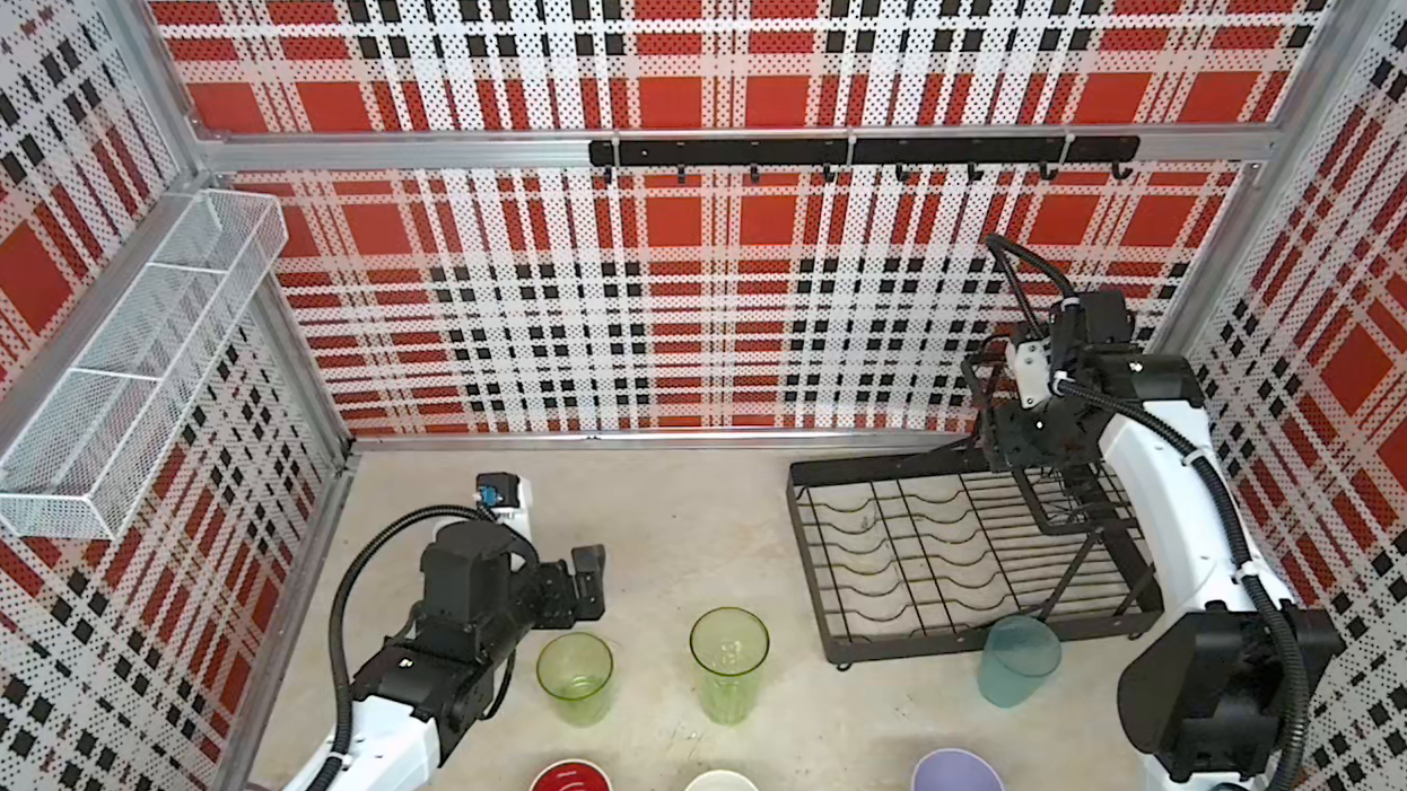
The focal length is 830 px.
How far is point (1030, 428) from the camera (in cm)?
80.2
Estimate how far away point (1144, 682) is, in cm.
57.7
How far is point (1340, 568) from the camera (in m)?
0.86
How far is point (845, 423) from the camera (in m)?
1.28
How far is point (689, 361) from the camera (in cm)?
119.7
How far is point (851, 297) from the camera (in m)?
1.11
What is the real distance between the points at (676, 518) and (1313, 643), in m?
0.76
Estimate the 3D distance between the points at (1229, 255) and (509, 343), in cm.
92.3
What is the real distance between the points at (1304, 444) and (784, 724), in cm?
65.3
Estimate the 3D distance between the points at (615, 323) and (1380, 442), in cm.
87.0
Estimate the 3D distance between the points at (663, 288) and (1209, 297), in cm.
69.5
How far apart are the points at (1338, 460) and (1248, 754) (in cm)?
47.1
